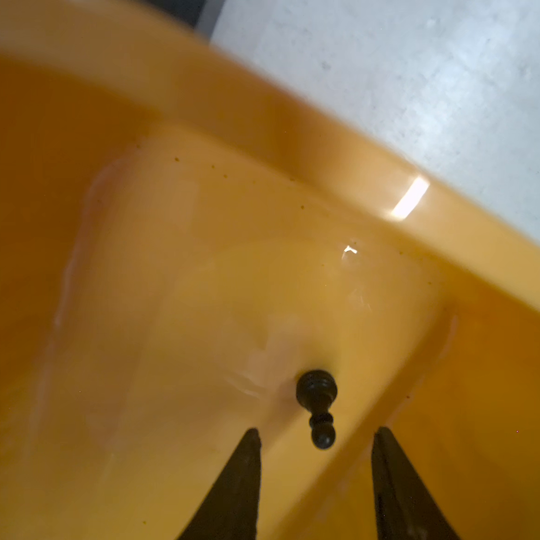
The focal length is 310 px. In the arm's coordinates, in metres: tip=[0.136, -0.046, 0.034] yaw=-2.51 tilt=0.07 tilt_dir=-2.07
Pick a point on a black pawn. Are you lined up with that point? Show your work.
Black pawn: pixel (316, 386)
Spot straight below the gripper: (309, 418)
Gap right in the picture ≈ 0.003 m
Gap up in the picture ≈ 0.003 m
Picture right, in the arm's axes = (cos(yaw), sin(yaw)) = (cos(-2.51), sin(-2.51)) = (-0.807, -0.590)
Picture up, in the arm's axes = (-sin(yaw), cos(yaw)) = (0.590, -0.807)
Move = gap right * picture right + gap up * picture up = 0.003 * (-0.807, -0.590) + 0.003 * (0.590, -0.807) = (-0.001, -0.004) m
Goal = tip + move = (0.136, -0.046) + (-0.001, -0.004) = (0.135, -0.050) m
Length of the move = sqrt((-0.001)^2 + (-0.004)^2) = 0.004 m
Lined up (within 0.02 m)? 0.004 < 0.02, so yes
